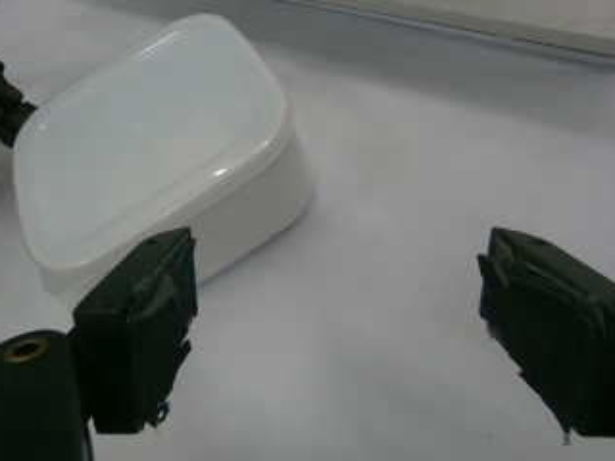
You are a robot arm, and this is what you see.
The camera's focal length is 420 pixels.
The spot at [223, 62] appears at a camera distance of 18.7 cm.
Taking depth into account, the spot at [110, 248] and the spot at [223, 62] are 9.6 cm apart.
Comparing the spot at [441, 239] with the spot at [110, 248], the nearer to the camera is the spot at [110, 248].
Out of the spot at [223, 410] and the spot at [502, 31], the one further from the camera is the spot at [502, 31].
